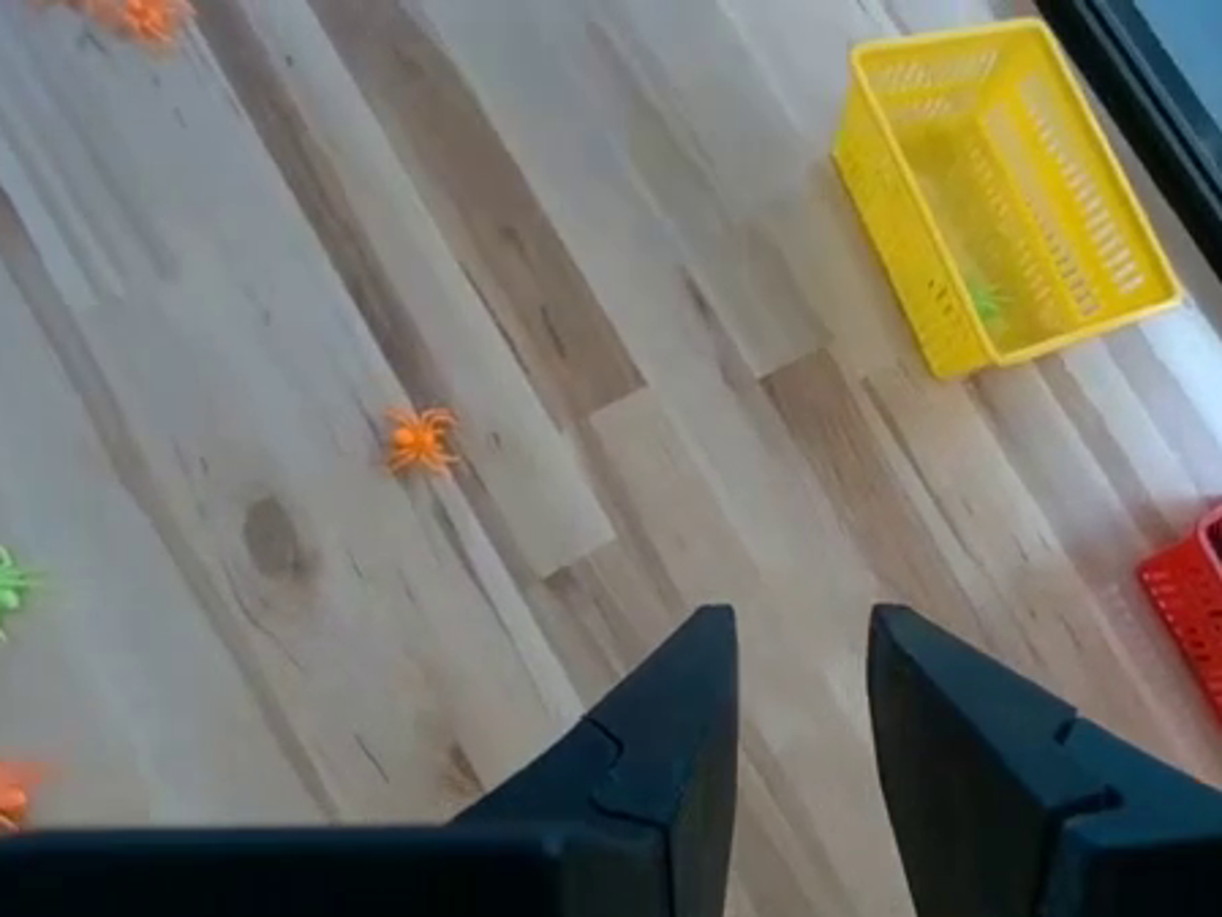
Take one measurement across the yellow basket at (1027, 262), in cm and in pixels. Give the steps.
Actual span ~ 11.7 cm
Opposite edges: (874, 240), (1102, 136)
Apparent span = sqrt((1102 - 874)**2 + (240 - 136)**2) = 251 px
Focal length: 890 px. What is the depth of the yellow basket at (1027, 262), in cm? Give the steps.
Depth = focal length * actual span / apparent span = 890 * 11.7 / 251 = 41.5 cm
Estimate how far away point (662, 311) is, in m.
0.380
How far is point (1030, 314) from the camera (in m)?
0.437
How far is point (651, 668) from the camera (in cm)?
8.5
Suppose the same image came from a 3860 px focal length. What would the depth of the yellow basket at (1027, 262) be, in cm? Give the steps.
Depth = focal length * actual span / apparent span = 3860 * 11.7 / 251 = 179.9 cm
